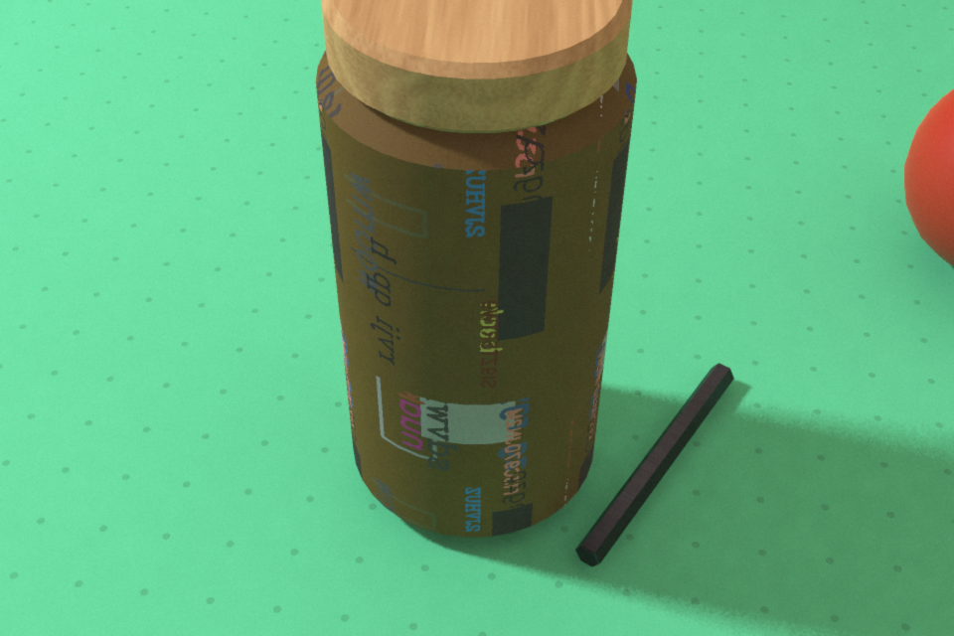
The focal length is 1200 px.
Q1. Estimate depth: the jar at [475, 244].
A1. The depth is 9.2 inches.

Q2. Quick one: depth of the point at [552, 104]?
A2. Depth: 8.6 inches.

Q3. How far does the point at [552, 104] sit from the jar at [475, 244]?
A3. That's roughly 1.3 inches.

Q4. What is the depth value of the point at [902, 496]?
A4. Close to 12.5 inches.

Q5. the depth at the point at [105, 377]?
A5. It's roughly 13.7 inches from the lens.

